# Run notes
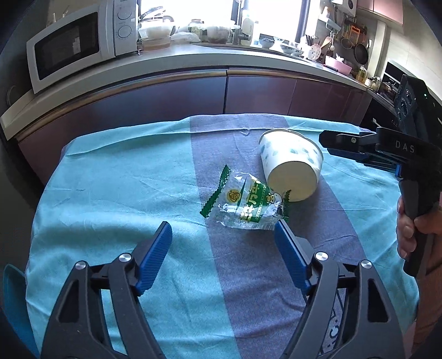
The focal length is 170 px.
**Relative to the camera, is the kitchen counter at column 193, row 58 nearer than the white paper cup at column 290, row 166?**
no

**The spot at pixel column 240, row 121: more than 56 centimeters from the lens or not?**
no

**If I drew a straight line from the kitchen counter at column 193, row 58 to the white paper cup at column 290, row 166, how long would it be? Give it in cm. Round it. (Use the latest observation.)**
41 centimeters

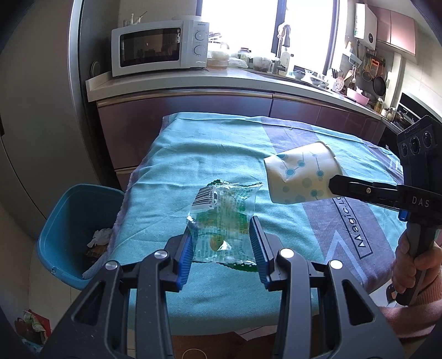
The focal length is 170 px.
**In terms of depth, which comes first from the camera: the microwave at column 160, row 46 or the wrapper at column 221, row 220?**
the wrapper

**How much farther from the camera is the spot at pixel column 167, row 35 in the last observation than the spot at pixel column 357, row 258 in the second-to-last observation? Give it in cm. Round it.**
39 centimeters

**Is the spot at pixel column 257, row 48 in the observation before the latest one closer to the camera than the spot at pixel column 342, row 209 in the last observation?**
no

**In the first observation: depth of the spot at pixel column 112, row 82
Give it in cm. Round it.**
32 centimeters

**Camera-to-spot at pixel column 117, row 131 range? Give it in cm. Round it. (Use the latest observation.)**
56 centimeters

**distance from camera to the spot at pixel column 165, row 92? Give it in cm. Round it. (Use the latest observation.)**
53 centimeters

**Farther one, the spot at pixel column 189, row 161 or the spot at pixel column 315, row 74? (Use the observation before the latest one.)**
the spot at pixel column 315, row 74

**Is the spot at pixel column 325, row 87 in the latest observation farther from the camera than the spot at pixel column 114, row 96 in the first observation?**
yes

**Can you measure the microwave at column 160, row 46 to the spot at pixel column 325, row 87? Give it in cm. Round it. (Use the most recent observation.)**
135 centimeters

